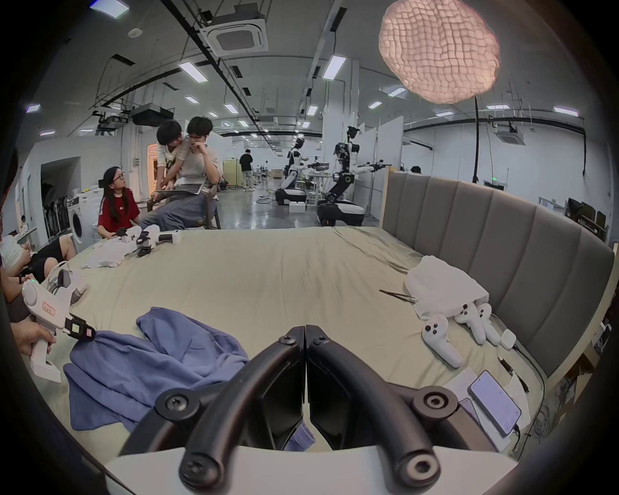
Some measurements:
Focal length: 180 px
By my estimate, point (302, 266) is 24 inches from the camera.
The range from the camera to point (210, 177) is 51 inches.
The camera is separated from point (391, 249) by 30 inches.
Point (402, 352) sits 12 inches from the camera.
The camera's distance to point (173, 184) is greater than its distance to point (256, 266) by 26 inches.
